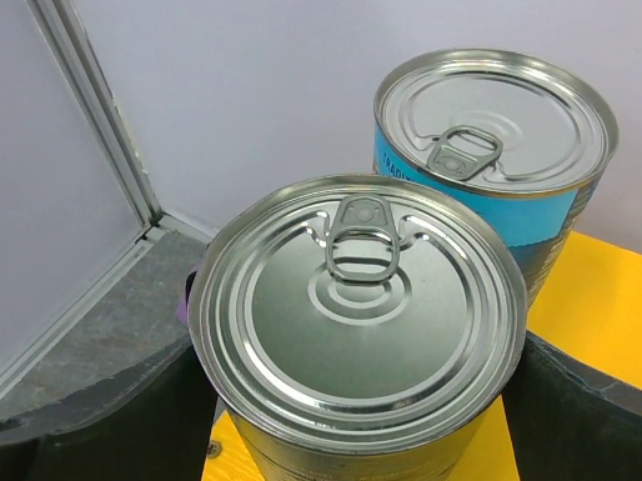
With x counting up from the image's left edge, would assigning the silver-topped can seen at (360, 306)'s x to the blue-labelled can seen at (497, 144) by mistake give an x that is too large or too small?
too small

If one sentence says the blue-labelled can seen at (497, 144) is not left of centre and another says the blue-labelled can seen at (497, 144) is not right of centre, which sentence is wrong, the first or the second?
the second

